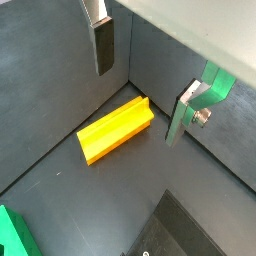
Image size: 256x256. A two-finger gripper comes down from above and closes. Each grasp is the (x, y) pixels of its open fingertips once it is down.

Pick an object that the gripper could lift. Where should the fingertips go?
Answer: [[112, 110], [124, 153]]

